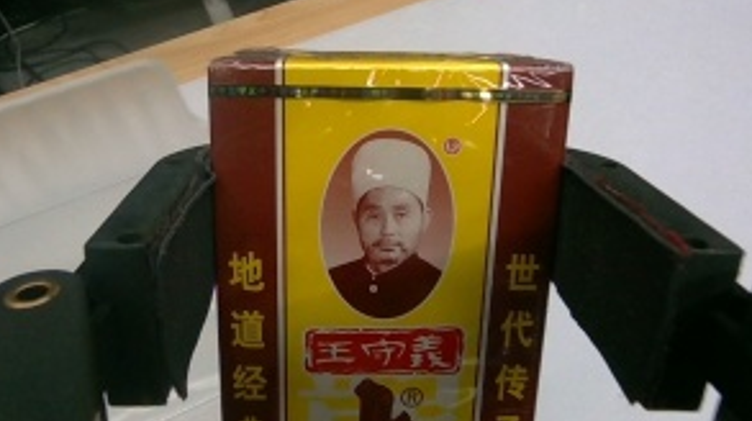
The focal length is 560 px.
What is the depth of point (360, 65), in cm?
8.6
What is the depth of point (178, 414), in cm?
22.2
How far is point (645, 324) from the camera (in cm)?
7.1
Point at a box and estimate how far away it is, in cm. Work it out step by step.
Location: (386, 152)
Endpoints: (218, 253), (549, 259)
Size in the image = √((549 - 218)² + (259 - 253)²) = 331 px
Real size ≈ 5.4 cm
Distance from the camera = focal length · real size / size in the image = 560 · 5.4 / 331 = 9.1 cm
